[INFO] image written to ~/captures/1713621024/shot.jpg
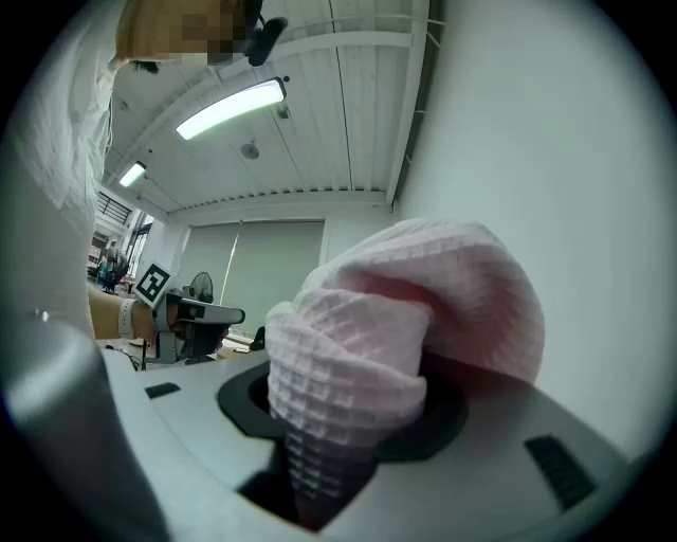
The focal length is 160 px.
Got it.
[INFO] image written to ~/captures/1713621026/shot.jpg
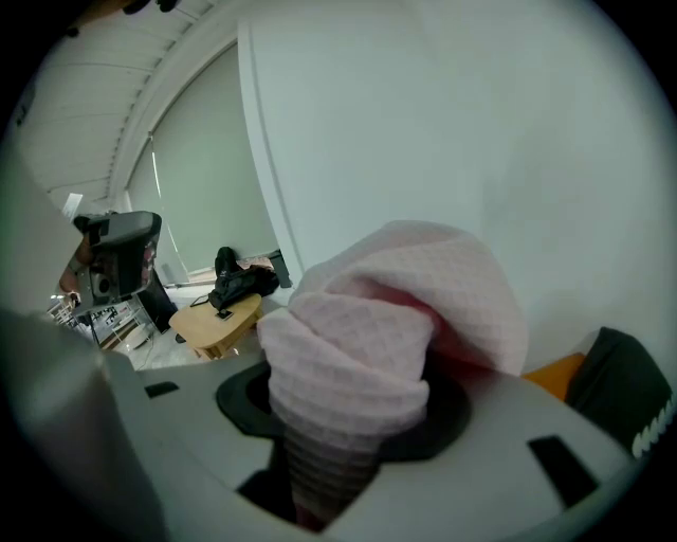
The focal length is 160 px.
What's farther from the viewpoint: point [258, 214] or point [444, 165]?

point [258, 214]

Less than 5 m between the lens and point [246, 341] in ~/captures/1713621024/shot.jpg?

yes

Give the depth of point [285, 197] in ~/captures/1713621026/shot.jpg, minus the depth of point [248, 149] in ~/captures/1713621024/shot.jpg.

-0.45 m

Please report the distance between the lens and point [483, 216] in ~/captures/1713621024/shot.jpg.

0.48 m

